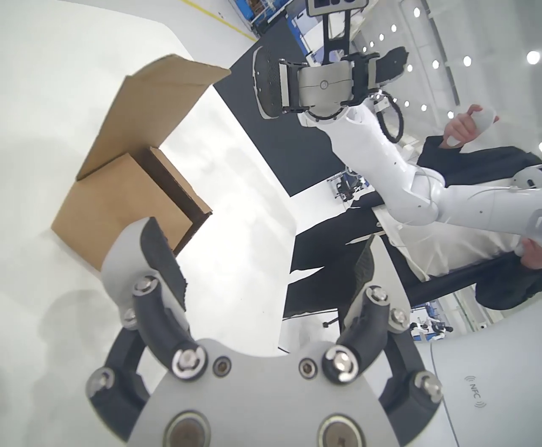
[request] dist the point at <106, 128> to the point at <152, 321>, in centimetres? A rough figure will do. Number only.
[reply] 10
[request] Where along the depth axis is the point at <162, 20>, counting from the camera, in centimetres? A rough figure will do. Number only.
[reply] 172
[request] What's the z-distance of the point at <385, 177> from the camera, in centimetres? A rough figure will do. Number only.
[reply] 43
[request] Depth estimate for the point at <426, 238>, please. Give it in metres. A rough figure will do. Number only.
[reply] 0.59
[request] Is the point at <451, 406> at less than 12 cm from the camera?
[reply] No
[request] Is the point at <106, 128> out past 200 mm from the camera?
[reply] No
